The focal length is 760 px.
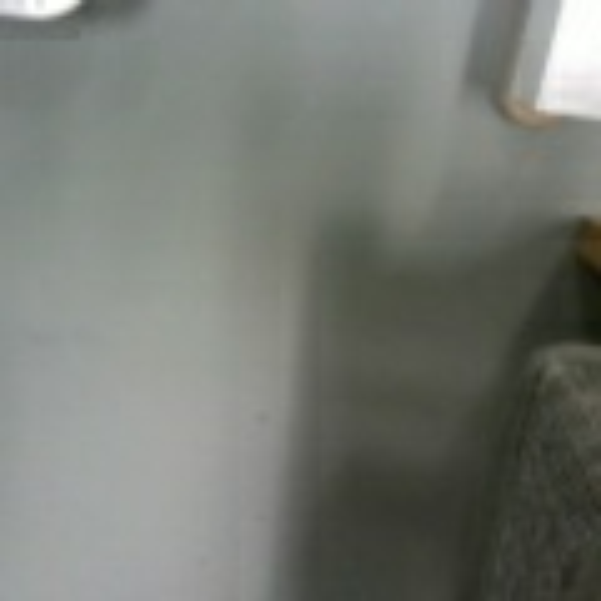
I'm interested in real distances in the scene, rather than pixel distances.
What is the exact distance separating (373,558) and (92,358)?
0.439ft

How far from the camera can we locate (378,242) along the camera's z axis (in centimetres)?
25.6

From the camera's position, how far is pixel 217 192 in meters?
0.25

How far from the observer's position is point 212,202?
25.1cm

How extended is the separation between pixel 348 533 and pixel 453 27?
0.19 meters

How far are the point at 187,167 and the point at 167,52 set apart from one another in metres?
0.04

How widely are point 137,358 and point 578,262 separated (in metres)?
0.16

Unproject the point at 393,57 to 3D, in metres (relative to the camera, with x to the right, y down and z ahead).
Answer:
(0.021, -0.082, 0.234)

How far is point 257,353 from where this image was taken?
271mm

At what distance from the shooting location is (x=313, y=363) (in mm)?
273

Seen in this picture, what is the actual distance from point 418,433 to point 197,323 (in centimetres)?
9.1

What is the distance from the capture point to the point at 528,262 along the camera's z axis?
0.26 m

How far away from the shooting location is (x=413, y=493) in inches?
11.48

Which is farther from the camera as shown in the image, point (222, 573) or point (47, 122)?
point (222, 573)

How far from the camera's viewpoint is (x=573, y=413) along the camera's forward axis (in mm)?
151

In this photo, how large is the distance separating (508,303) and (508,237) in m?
0.02

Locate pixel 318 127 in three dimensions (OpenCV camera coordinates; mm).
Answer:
(-2, -63, 242)

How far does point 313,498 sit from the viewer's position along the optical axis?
0.963 feet

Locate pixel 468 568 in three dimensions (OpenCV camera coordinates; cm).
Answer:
(5.7, 9.7, 30.2)
